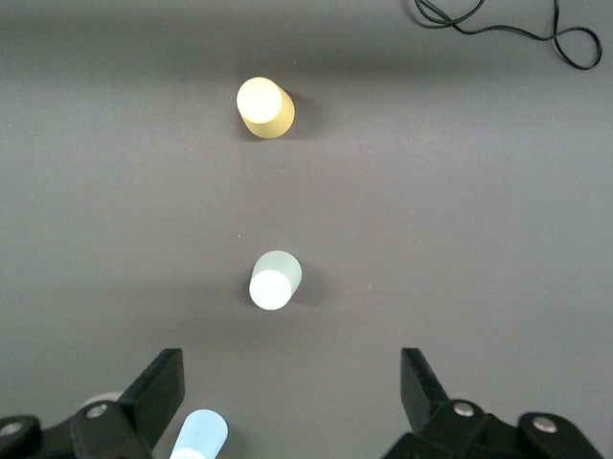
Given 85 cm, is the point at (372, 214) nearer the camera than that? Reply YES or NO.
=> YES
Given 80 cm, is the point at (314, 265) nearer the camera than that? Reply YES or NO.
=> YES
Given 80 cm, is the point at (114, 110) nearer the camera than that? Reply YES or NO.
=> YES
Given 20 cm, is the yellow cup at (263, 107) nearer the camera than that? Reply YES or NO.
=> NO
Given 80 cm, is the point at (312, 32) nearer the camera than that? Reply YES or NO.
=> YES
